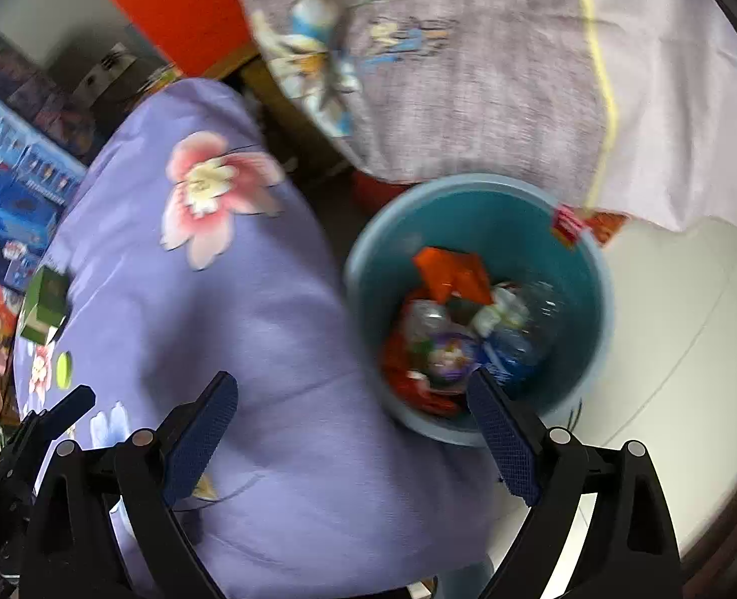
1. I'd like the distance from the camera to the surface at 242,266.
Approximately 21.3 centimeters.
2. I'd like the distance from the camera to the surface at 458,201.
Approximately 28.2 centimeters.
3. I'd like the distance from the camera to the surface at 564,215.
Approximately 22.7 centimeters.
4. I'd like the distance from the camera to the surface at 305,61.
Approximately 32.6 centimeters.
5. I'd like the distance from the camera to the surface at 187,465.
Approximately 6.8 centimeters.
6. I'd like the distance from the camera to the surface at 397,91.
Approximately 27.1 centimeters.
